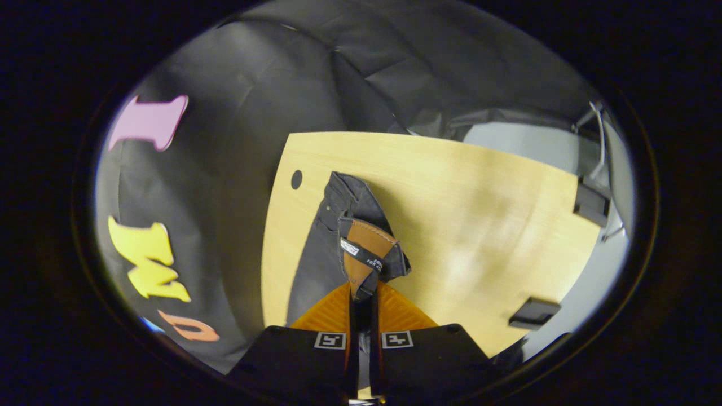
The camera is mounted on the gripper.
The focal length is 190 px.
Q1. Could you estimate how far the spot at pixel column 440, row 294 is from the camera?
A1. 14.9 cm.

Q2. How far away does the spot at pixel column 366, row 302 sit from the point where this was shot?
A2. 10.6 cm.

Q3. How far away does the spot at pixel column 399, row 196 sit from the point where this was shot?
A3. 19.0 cm.

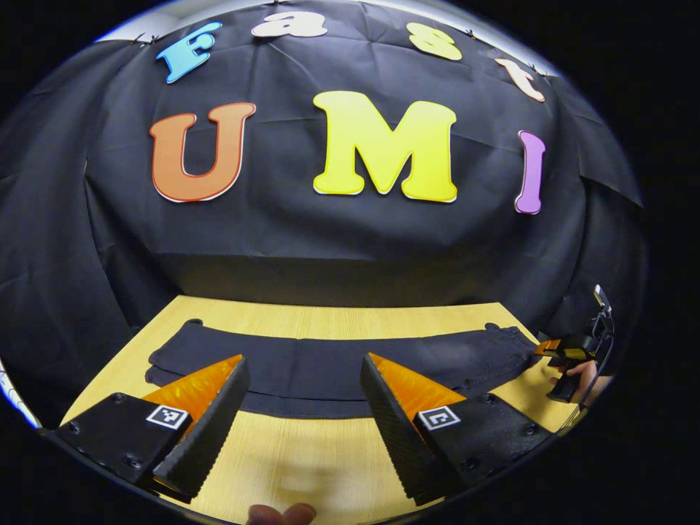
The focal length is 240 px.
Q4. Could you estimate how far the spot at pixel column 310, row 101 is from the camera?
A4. 41.1 cm.

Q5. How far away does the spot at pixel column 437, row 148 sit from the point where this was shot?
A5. 48.2 cm.

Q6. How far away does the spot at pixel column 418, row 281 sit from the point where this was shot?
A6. 64.5 cm.

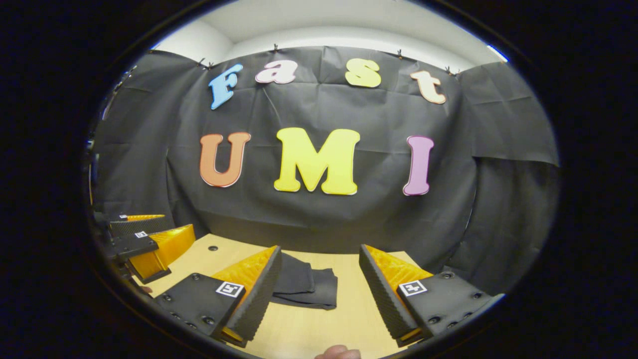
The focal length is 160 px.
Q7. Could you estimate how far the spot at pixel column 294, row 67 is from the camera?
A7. 64.7 cm.

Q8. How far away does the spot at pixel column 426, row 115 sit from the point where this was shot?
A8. 62.3 cm.

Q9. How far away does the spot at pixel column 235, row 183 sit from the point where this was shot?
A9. 70.5 cm.

